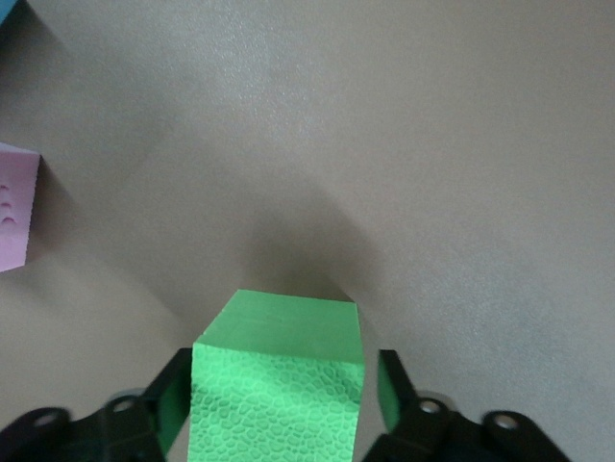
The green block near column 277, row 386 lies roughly 0.04 metres from the fingertips.
